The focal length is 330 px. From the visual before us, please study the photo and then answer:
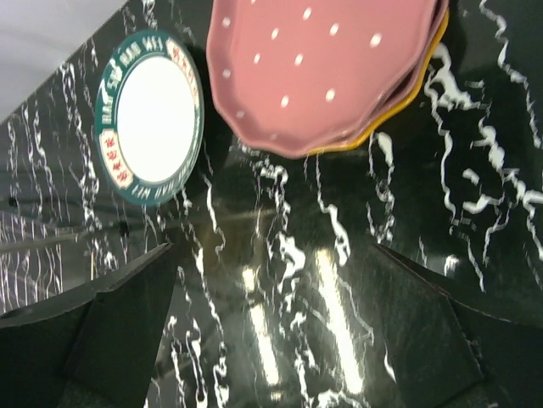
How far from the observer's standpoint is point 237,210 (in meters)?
0.35

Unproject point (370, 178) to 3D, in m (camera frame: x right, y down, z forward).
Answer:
(0.079, -0.024, 0.274)

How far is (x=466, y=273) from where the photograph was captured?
0.790 feet

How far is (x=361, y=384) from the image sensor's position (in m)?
0.29

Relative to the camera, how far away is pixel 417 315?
0.10m

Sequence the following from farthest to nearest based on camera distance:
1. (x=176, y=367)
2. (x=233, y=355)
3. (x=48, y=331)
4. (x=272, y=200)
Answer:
(x=176, y=367), (x=233, y=355), (x=272, y=200), (x=48, y=331)

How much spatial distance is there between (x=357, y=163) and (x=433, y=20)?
11.4cm

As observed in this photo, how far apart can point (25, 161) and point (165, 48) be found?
44.6 centimetres

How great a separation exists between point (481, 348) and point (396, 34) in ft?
0.63

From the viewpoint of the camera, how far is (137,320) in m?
0.10

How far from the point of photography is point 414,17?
192 mm

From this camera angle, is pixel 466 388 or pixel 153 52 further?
pixel 153 52

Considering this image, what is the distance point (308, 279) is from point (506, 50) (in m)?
0.23

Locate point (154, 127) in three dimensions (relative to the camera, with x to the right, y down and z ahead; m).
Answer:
(-0.146, -0.097, 0.404)

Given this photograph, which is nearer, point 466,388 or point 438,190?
point 466,388

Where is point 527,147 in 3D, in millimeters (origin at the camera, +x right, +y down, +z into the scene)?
(166, -39, 216)

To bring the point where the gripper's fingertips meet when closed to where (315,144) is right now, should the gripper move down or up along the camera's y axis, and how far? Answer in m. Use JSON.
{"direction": "up", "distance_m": 0.063}

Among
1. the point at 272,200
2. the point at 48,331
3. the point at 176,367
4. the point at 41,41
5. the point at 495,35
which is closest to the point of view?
the point at 48,331

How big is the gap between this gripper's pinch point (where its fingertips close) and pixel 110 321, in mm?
75

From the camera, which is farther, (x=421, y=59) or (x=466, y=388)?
(x=421, y=59)

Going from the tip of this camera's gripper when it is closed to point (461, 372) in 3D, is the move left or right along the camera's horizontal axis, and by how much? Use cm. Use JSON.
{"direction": "right", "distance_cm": 4.4}

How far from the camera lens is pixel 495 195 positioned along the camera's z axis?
22.7 centimetres

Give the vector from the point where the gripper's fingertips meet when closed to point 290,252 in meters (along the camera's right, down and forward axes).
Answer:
(0.017, 0.024, 0.172)

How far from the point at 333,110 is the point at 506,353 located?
196 millimetres

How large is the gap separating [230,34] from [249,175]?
0.429 feet

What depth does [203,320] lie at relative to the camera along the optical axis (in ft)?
1.30

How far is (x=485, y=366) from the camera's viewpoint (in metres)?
0.07
